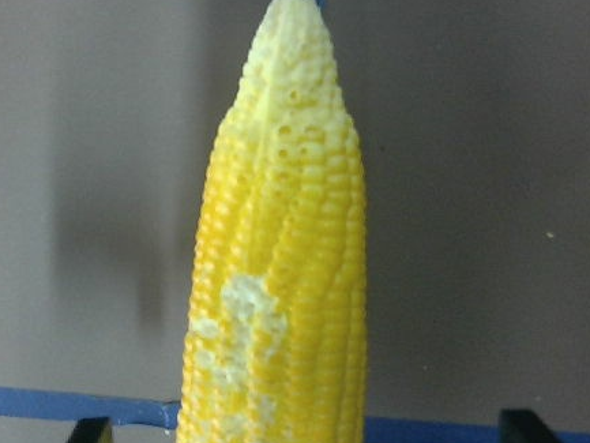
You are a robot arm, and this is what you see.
camera proximity the surface at column 346, row 273 vs the surface at column 462, row 201 ... The surface at column 346, row 273.
the surface at column 515, row 383/the surface at column 308, row 40 closer to camera ... The surface at column 308, row 40.
est. distance the surface at column 515, row 383 to the surface at column 346, row 273 ... 9.1 centimetres.
